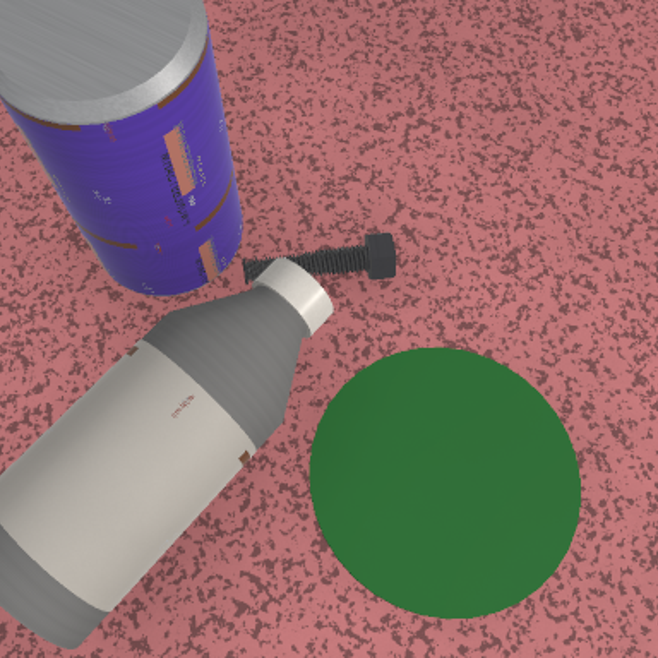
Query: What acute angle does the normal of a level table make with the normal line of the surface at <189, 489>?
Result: about 60°
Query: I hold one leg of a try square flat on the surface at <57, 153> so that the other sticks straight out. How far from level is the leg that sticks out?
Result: about 0°
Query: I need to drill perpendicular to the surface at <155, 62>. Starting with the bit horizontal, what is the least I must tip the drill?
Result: about 89°
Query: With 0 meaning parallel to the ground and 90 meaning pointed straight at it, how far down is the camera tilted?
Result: about 68°
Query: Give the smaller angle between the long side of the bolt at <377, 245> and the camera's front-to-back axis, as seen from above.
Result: about 79°
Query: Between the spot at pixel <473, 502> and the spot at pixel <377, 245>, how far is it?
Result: about 10.7 cm
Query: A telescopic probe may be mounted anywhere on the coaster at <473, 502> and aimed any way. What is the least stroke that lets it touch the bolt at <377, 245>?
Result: about 3.1 cm
